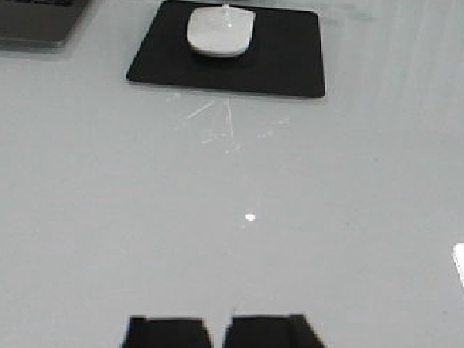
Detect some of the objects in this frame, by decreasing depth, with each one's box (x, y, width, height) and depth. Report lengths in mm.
1. black mouse pad: [126, 0, 199, 98], 628 mm
2. white computer mouse: [187, 4, 68, 54], 609 mm

